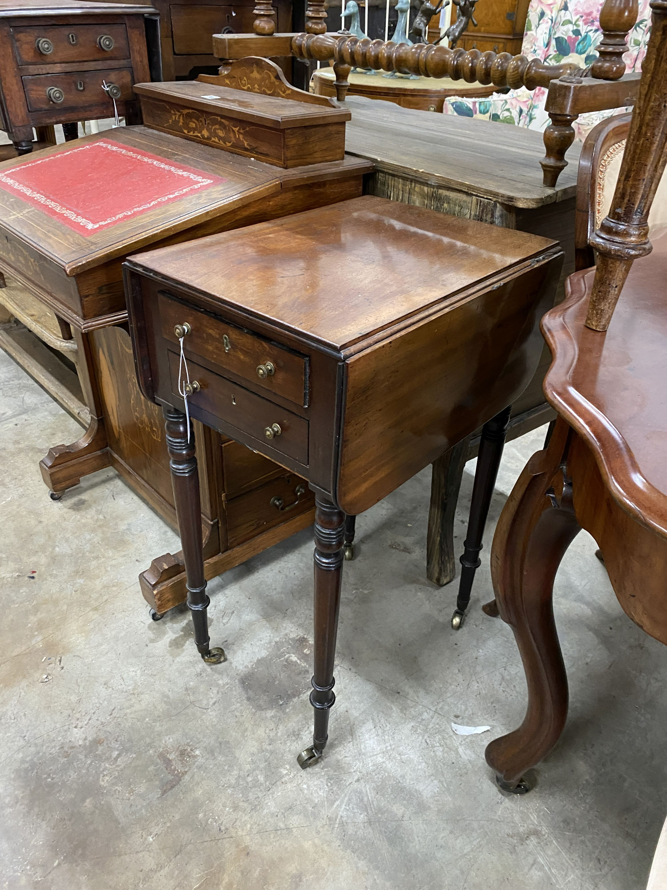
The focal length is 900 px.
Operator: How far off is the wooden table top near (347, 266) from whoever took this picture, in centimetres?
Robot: Around 159.2 centimetres.
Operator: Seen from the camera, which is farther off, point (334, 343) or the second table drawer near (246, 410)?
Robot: The second table drawer near (246, 410).
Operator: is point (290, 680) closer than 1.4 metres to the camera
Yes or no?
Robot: No.
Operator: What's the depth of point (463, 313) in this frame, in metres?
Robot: Around 1.516 metres.
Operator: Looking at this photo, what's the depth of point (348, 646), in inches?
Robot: Around 84.5 inches.
